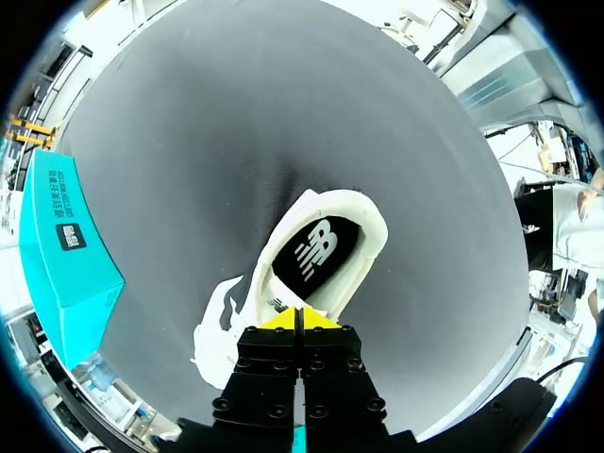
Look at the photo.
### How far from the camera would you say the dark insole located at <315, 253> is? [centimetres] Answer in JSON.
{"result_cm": 19.3}

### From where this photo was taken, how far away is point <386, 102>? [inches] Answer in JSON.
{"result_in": 8.8}

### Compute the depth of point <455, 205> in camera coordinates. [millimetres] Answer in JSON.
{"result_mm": 238}

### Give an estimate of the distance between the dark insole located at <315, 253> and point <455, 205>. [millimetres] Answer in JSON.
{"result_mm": 237}

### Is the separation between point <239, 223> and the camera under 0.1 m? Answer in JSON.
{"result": false}

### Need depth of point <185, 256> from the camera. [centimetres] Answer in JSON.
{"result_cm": 22.4}

